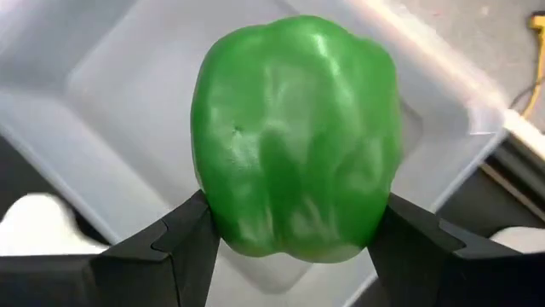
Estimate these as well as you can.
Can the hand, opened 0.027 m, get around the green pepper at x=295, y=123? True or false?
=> false
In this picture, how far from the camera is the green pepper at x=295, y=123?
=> 3.0 in
